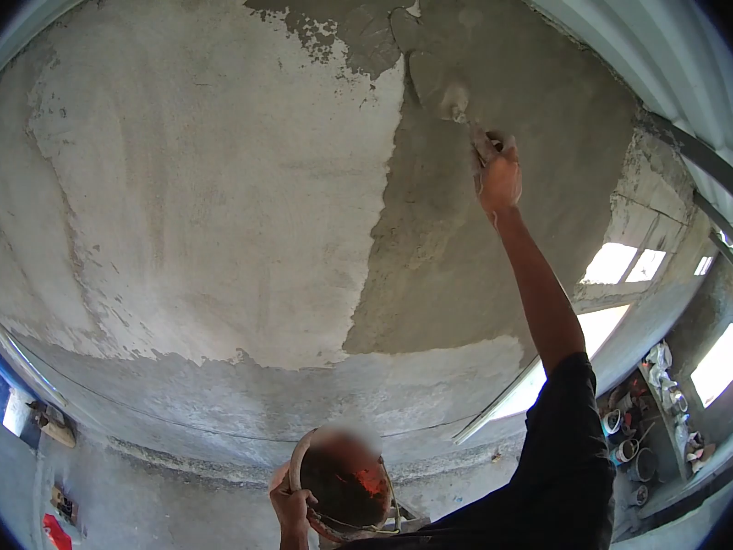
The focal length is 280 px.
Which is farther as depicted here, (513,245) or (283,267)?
(283,267)

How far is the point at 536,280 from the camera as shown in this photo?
0.340 meters

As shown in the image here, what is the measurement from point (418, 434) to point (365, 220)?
61.03 inches

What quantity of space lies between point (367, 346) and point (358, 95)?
0.721 m

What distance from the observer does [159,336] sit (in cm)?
74.7

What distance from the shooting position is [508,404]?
1.364m

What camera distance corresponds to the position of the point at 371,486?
0.566 metres

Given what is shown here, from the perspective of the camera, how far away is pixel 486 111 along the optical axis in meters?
0.456

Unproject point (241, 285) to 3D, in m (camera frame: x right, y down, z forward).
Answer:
(-0.315, 0.026, 0.667)

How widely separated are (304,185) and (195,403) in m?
1.199

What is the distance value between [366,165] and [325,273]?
0.915 feet

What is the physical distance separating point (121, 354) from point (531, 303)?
1350mm

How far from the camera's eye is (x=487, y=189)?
0.366 m

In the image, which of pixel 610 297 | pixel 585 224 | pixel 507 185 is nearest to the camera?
pixel 507 185

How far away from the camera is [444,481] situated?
6.815 ft

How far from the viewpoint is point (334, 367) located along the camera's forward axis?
95.3cm

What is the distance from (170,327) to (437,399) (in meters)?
1.206

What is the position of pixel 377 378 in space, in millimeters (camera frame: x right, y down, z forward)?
(44, 401, 1049)

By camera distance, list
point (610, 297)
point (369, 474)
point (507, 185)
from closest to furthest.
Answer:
point (507, 185), point (369, 474), point (610, 297)

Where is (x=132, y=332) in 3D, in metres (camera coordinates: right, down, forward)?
(-0.813, 0.200, 0.716)

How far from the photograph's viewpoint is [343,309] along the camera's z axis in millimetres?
764

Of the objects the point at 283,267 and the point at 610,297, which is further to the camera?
the point at 610,297
